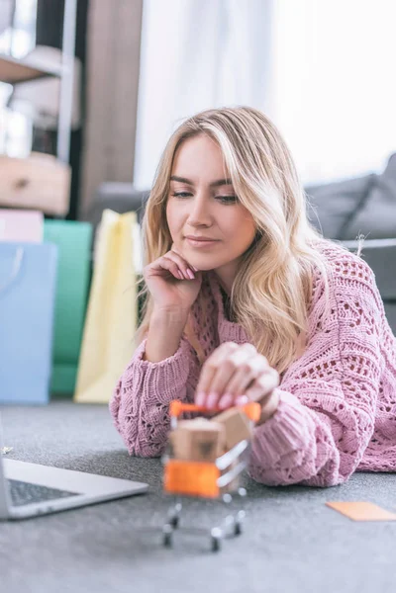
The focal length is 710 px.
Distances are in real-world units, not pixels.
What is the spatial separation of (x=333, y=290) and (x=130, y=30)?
2.33 m

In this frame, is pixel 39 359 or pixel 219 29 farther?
pixel 219 29

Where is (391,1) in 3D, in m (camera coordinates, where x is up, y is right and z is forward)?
(1.01, 0.66, 2.43)

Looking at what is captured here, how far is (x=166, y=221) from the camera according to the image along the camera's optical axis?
1.23 meters

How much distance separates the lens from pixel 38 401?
2107 mm

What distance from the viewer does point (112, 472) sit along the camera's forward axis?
1.04 meters

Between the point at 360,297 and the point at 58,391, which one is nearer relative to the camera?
the point at 360,297

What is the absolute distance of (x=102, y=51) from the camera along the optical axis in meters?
3.02

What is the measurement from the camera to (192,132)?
44.2 inches

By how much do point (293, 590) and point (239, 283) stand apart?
0.64m

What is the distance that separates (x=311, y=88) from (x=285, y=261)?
1752 mm

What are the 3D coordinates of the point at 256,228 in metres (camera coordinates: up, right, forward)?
(0.11, 0.09, 1.10)

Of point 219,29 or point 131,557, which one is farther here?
point 219,29

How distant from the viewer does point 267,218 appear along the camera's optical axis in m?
1.06

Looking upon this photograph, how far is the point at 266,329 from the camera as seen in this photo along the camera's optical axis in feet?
3.65

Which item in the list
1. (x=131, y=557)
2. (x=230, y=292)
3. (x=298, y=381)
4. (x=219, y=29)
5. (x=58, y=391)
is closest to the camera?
(x=131, y=557)

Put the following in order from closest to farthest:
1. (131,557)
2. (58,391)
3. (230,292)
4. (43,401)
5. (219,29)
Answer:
(131,557)
(230,292)
(43,401)
(58,391)
(219,29)

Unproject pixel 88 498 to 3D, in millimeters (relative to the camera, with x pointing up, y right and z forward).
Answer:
(-230, -124, 808)

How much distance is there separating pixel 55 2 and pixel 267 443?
2679 millimetres

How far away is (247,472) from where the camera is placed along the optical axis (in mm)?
1041

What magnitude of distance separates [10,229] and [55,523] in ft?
5.49

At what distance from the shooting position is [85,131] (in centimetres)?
305

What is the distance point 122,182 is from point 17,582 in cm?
262
